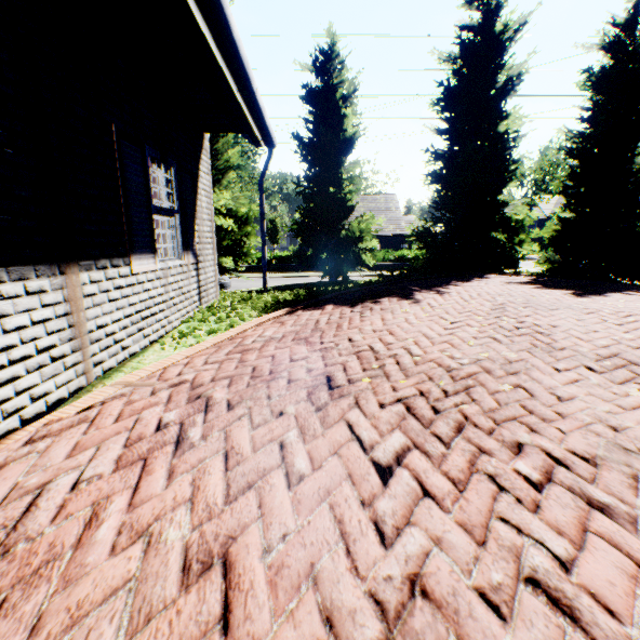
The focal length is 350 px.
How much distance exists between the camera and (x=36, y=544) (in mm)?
1632

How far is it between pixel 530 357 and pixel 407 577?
9.80 ft

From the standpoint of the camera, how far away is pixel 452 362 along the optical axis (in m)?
3.62

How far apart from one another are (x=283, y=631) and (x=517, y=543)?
107cm

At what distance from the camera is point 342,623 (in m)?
1.27

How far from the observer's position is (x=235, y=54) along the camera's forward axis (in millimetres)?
3575

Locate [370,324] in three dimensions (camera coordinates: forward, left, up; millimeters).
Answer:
(5069, -736, -69)

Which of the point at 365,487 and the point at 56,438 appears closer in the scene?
the point at 365,487

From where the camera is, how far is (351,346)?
13.8 feet

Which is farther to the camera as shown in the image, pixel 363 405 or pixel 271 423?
pixel 363 405

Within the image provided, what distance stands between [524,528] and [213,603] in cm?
141

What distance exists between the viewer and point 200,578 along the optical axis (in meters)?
1.45

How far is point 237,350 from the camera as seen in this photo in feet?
13.8

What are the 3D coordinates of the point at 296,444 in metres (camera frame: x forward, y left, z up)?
(2.34, 0.16, -0.83)

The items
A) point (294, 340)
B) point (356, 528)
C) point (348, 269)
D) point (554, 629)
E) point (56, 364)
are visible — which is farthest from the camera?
point (348, 269)

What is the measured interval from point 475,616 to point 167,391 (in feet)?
9.09

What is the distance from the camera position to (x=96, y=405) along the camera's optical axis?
2956mm

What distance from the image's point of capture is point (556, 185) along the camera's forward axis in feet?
46.3

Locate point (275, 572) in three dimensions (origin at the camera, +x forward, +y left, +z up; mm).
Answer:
(1466, 187, -1052)

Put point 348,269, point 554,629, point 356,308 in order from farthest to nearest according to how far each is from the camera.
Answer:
point 348,269
point 356,308
point 554,629

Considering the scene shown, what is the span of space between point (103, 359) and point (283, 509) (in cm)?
274

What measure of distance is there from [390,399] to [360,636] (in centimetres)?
180

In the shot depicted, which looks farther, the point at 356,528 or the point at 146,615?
the point at 356,528
